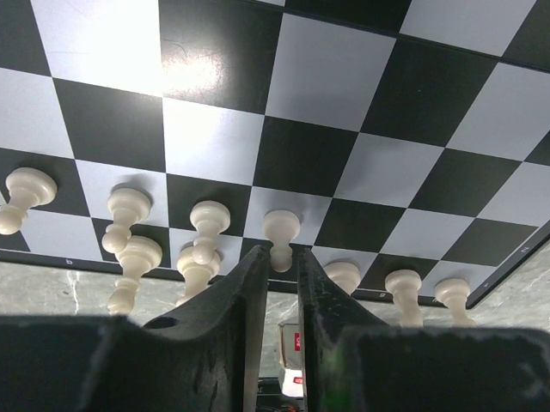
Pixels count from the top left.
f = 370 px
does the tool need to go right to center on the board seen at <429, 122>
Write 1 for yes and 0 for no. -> 1
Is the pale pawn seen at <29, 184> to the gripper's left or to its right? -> Left.
